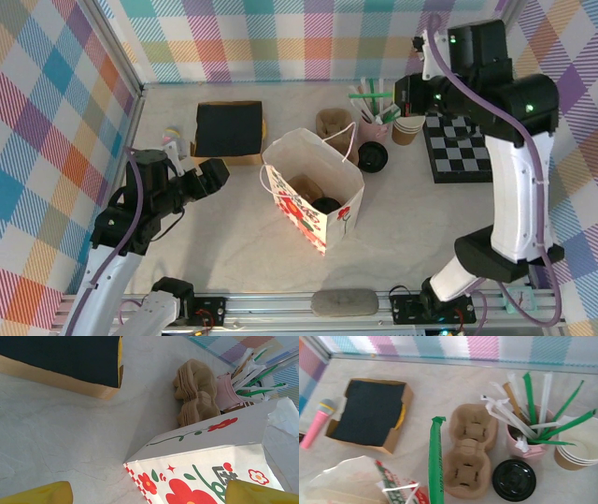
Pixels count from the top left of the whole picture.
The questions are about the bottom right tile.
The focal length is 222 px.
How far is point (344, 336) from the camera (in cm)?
78.8
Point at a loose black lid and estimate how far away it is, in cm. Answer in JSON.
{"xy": [514, 479], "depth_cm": 48.7}
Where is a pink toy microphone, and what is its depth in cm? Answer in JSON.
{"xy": [317, 422], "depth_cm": 71.7}
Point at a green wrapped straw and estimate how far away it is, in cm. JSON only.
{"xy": [436, 465], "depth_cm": 11.2}
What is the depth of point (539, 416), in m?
0.45
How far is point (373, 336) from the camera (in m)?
0.74
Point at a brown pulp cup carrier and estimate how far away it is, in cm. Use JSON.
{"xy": [469, 450], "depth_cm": 48.3}
